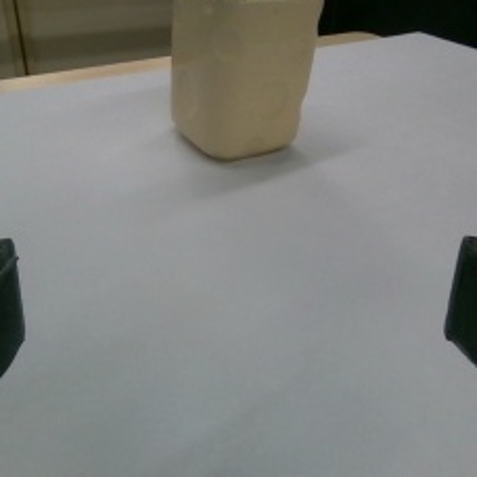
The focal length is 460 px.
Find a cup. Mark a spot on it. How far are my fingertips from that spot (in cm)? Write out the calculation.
Where the fingertips would meet: pixel (225, 256), depth ≈ 11.4 cm
Cup: pixel (243, 36), depth ≈ 27.1 cm
Ahead = object depth - fingertip depth = 27.1 - 11.4 = 15.7 cm
Right of the fingertips ≈ 2.4 cm
Down from the fingertips ≈ -12.1 cm
Distance = √(ahead² + right² + down²) = √(15.7² + 2.4² + (-12.1)²) = 20.0 cm
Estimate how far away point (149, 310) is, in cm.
21.4
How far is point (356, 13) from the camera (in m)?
1.338
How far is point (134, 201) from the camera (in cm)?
28.5
